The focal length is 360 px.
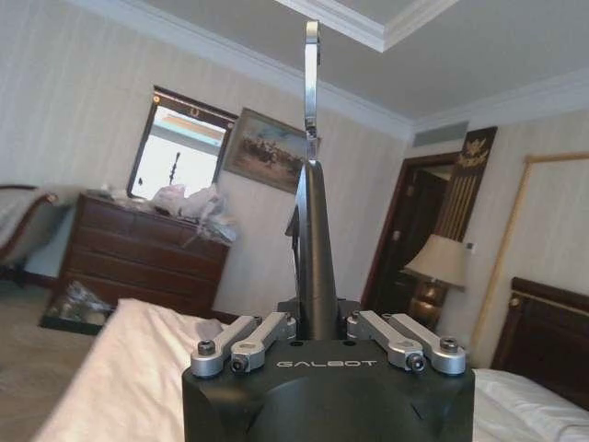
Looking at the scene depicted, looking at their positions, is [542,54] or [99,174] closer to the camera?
[542,54]

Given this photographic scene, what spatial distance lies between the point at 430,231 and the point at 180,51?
2827 millimetres

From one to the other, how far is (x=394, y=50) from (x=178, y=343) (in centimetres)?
241.3

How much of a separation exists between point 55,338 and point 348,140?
2.950 meters

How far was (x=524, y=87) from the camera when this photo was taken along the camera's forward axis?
254.8 cm

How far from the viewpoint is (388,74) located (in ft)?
9.765

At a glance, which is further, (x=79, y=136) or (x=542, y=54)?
(x=79, y=136)

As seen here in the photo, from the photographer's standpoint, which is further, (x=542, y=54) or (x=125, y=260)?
(x=125, y=260)

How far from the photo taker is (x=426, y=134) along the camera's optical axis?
3.594 m

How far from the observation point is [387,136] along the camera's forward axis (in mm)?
3812

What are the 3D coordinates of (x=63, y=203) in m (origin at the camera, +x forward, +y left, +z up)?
(2.445, 1.586, 0.151)

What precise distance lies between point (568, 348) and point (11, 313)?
3335mm

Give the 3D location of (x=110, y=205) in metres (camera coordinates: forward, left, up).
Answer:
(2.666, 1.376, 0.143)

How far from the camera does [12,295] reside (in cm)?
266.1

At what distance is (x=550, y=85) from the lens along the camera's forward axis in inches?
93.53

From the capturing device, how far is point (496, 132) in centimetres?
276.0

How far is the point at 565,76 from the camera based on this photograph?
7.458 ft
